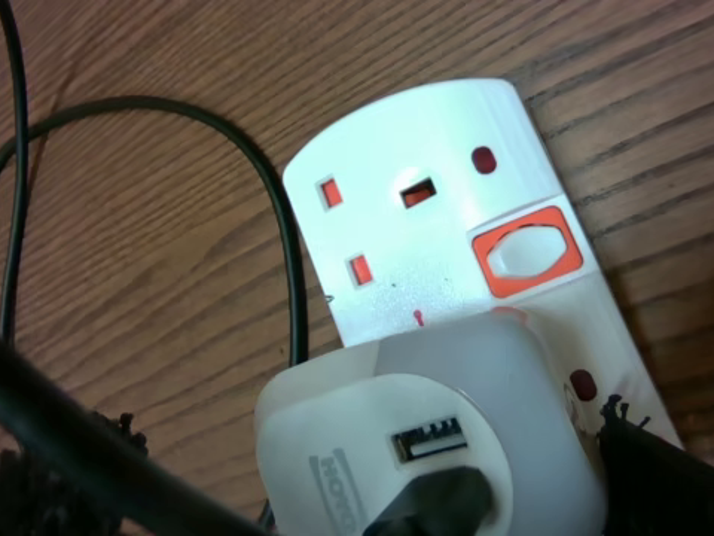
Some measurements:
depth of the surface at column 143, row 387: 20 cm
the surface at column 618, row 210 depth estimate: 12 cm
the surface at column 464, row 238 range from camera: 11 cm
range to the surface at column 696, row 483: 7 cm
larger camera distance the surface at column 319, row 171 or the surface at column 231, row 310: The surface at column 231, row 310
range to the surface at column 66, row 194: 22 cm
